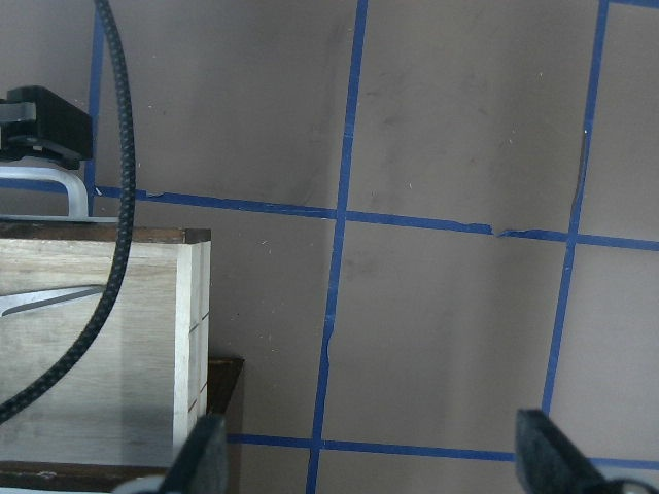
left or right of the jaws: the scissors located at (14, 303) left
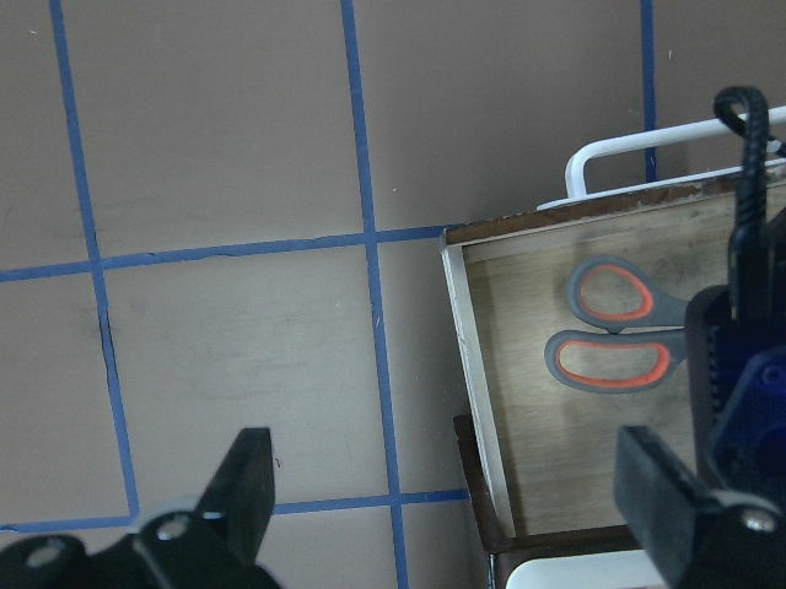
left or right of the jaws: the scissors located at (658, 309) right
